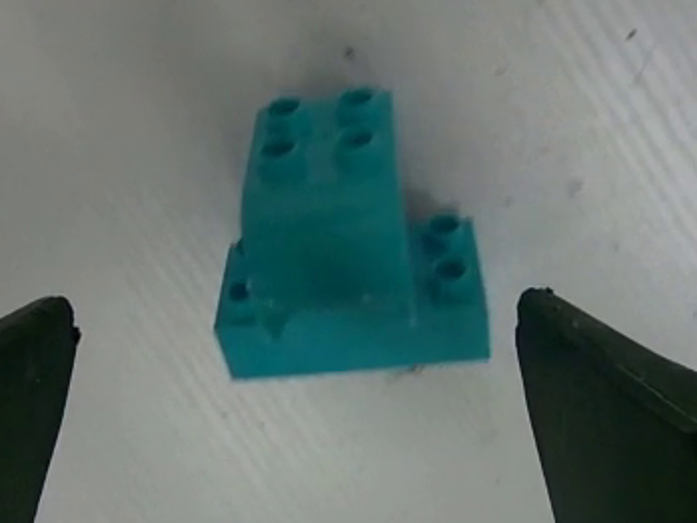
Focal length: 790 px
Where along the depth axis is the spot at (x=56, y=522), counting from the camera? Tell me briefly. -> Depth: 245 millimeters.
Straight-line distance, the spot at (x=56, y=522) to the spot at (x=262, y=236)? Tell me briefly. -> That's roughly 143 millimeters.
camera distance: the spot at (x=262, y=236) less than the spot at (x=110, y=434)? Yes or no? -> Yes.
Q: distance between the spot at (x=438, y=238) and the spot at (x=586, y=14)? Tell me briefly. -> About 66 millimeters apart.
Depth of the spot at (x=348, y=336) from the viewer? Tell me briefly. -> The spot at (x=348, y=336) sits about 174 millimeters away.
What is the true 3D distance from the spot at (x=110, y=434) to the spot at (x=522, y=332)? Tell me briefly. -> About 139 millimeters, straight-line.
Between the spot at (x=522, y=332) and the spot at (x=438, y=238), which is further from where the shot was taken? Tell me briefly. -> It would be the spot at (x=438, y=238).
